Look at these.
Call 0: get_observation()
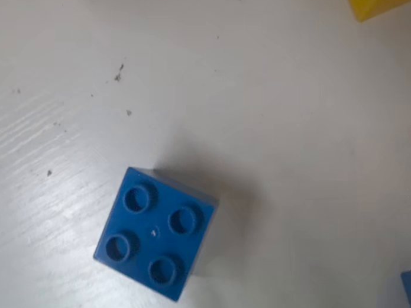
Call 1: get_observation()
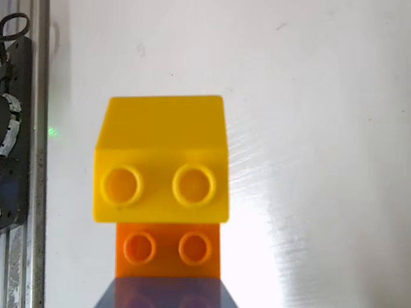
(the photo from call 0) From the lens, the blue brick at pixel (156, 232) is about 12.6 cm away.
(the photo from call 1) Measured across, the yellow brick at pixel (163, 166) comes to 3.2 cm.
